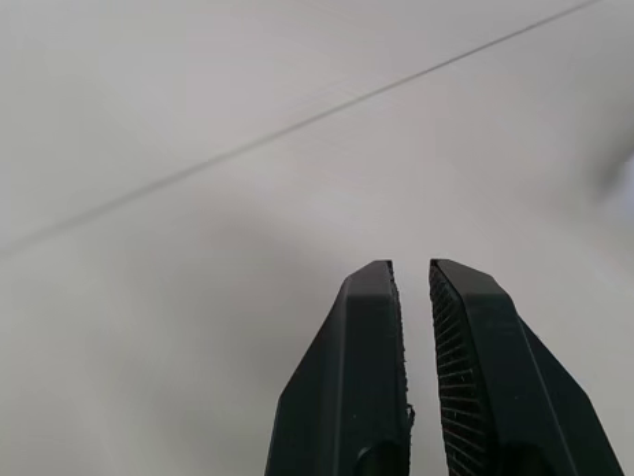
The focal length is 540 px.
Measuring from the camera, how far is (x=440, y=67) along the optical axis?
0.289 m

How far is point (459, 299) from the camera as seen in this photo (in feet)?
0.246

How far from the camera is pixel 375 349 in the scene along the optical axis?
68 millimetres

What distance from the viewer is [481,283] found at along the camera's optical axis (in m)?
0.079

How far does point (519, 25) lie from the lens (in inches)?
12.39

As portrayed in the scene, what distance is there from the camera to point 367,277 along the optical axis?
8.7 centimetres

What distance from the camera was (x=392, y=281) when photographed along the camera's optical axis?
0.285 ft

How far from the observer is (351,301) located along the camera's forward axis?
0.253 feet

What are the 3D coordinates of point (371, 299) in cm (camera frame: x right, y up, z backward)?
(0.8, -0.9, -7.7)

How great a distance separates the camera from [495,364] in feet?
0.211
